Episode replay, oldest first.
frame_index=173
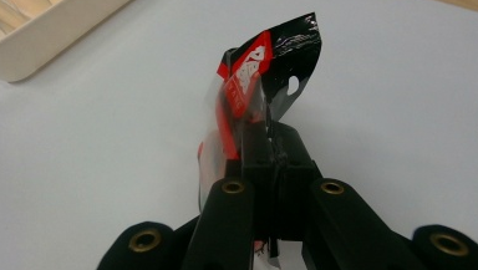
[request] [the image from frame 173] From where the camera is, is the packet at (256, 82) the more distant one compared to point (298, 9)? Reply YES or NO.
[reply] NO.
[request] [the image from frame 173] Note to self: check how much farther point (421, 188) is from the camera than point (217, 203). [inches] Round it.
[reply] 5 inches.
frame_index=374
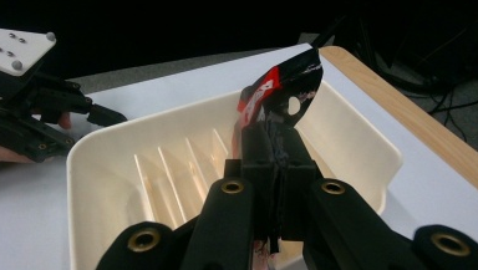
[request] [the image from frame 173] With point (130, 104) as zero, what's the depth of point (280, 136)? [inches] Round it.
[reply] -6 inches.
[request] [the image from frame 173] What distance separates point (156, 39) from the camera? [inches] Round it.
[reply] 12 inches.
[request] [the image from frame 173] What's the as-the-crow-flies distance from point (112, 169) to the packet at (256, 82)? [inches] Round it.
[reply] 7 inches.
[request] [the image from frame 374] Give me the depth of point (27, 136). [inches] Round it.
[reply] 9 inches.
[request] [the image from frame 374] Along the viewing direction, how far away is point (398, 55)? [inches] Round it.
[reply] 51 inches.
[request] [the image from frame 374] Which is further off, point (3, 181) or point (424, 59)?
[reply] Point (424, 59).
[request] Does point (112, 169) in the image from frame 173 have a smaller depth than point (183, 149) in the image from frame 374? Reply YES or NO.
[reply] YES.
